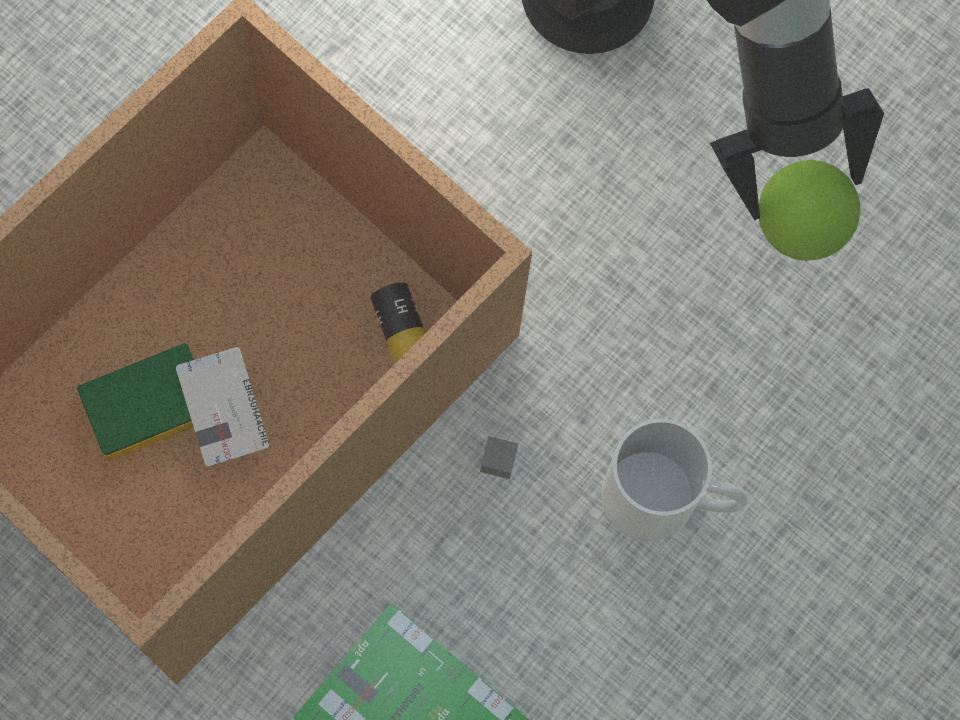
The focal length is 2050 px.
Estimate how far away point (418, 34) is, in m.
1.785
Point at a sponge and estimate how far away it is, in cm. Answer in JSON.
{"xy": [138, 403], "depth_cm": 165.6}
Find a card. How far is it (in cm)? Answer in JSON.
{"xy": [222, 406], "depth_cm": 165.7}
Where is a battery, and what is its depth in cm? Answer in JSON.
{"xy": [397, 318], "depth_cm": 167.7}
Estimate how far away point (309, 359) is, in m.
1.700
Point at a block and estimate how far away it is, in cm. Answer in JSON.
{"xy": [499, 457], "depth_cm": 165.9}
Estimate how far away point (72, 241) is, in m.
1.603
